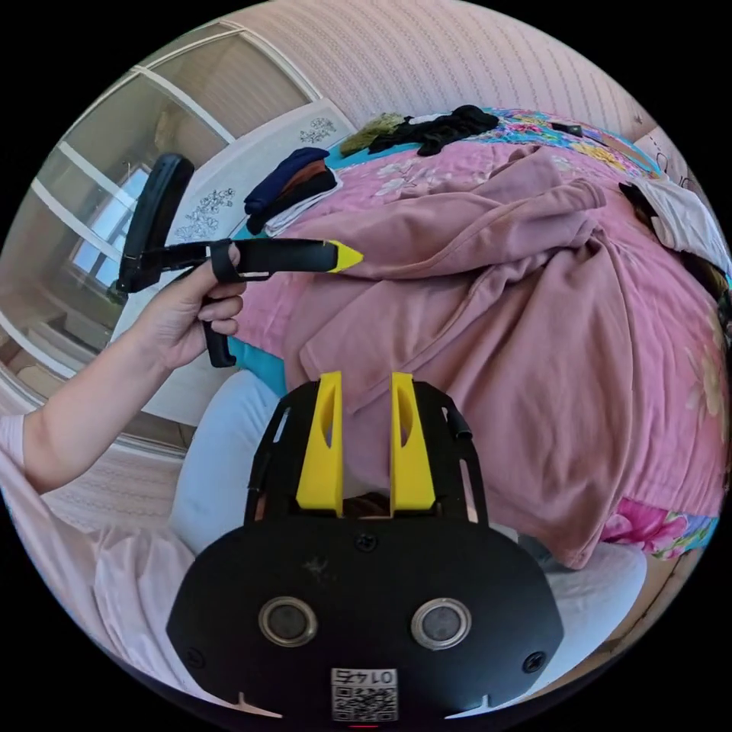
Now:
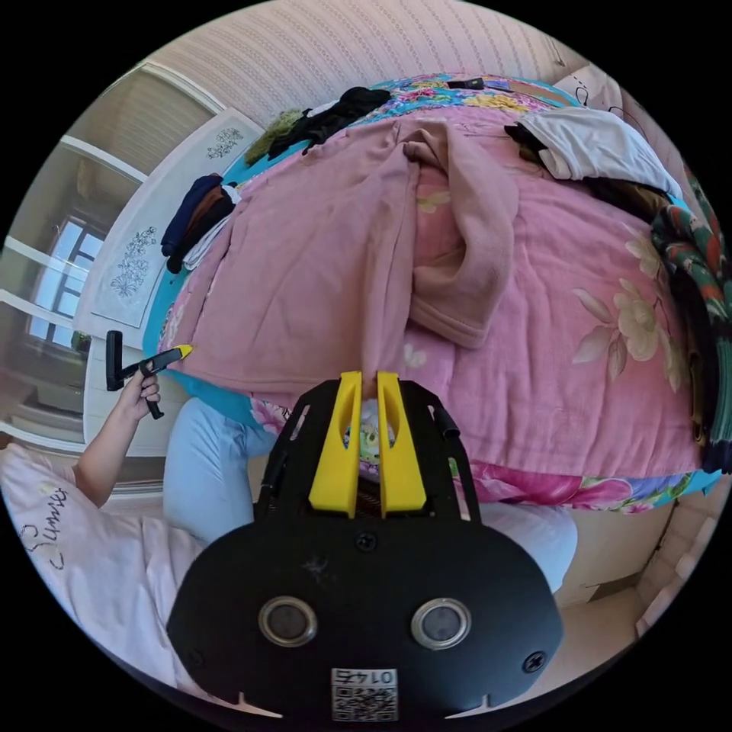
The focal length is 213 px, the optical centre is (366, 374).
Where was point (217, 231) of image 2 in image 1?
[311, 204]
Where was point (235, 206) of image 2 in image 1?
[336, 184]
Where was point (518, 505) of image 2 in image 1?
[616, 544]
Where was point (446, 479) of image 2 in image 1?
on the gripper
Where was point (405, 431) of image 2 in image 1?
moved
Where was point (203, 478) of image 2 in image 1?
[239, 468]
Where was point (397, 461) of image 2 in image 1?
moved
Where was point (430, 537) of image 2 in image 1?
on the gripper
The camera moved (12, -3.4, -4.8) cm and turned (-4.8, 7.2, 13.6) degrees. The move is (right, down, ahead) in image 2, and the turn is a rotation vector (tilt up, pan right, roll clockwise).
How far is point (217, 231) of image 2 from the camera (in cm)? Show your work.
In image 1: (311, 204)
Lens distortion: too large to triangulate
Depth ~ 47.3 cm
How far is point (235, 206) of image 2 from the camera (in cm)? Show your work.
In image 1: (336, 184)
Lens distortion: too large to triangulate
Depth ~ 45.0 cm
